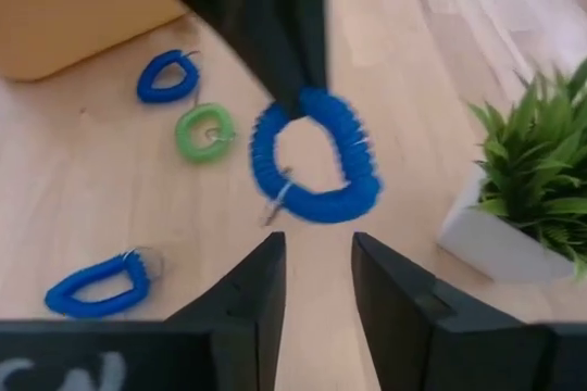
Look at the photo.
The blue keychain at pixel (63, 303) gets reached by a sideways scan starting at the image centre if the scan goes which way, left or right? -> Left.
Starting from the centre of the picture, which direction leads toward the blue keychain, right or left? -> Left.
